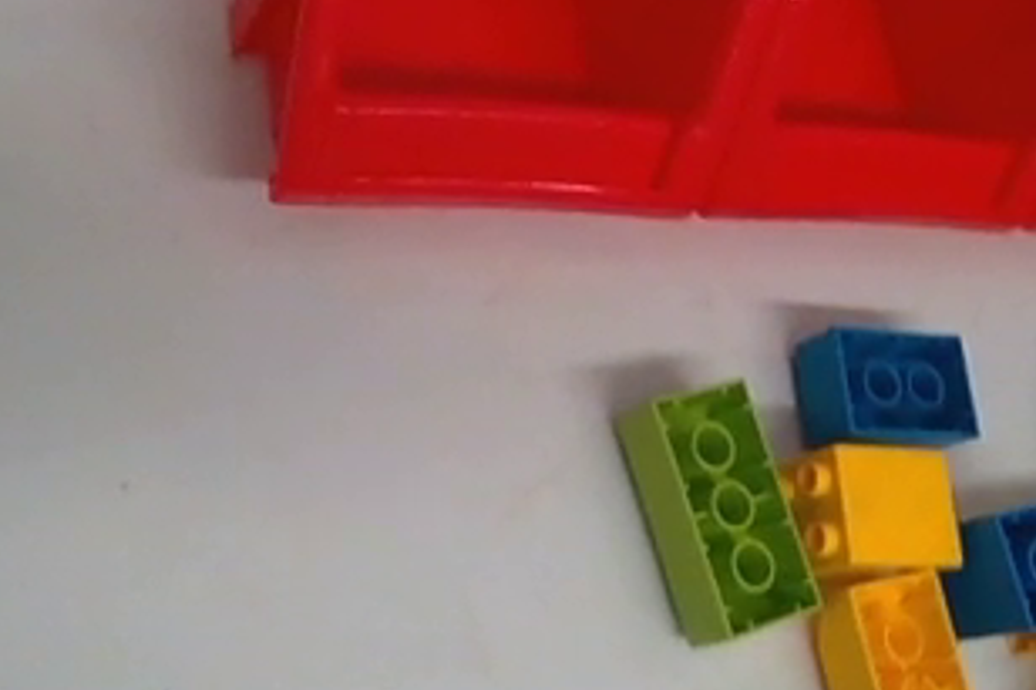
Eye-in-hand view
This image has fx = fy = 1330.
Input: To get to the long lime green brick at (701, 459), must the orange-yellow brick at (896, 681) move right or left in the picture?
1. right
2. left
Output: 2
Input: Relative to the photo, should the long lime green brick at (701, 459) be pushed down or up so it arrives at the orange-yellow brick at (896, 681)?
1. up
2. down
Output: 2
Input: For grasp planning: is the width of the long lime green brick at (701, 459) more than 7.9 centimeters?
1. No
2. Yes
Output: 1
